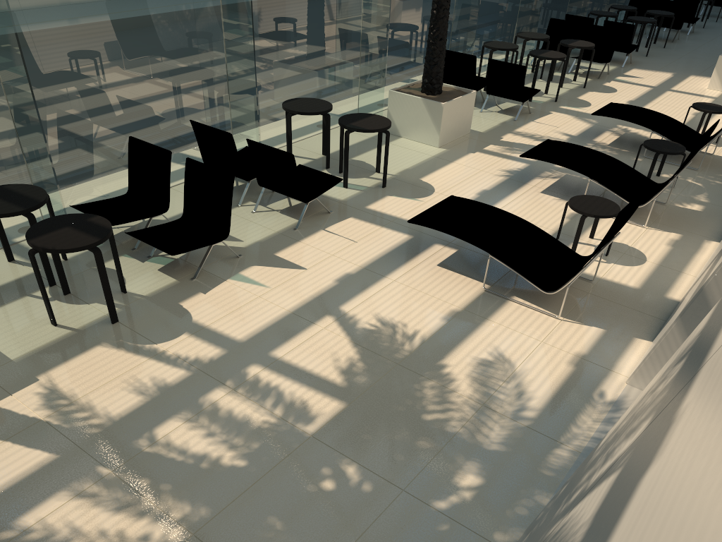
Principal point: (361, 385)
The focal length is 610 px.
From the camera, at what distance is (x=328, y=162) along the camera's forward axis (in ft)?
28.1

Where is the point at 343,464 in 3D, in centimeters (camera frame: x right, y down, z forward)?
(-13, 56, 434)

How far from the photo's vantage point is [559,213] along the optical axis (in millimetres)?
7817

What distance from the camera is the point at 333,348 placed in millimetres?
5383

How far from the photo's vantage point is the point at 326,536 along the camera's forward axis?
12.7ft

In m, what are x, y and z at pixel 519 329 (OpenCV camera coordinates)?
(1.49, -0.53, 5.76)

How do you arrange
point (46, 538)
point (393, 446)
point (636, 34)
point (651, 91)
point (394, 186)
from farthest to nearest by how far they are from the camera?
point (636, 34), point (651, 91), point (394, 186), point (393, 446), point (46, 538)

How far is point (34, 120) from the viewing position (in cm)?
579

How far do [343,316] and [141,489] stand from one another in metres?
2.52

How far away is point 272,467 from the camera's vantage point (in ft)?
14.1

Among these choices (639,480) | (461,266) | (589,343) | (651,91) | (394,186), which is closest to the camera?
(639,480)

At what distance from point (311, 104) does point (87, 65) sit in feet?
9.63

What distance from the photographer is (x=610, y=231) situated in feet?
17.0

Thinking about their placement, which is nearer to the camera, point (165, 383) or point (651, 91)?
point (165, 383)

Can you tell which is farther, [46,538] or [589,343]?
[589,343]

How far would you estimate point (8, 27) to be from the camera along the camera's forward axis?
530 centimetres

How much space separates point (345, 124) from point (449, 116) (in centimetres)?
238

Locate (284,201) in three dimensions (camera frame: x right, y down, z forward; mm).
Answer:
(-959, -2305, 7708)

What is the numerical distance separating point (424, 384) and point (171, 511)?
2221 millimetres

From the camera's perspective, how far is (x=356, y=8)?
9.22 m

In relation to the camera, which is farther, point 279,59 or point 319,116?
point 319,116

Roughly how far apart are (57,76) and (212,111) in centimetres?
210

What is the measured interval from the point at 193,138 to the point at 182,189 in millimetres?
660
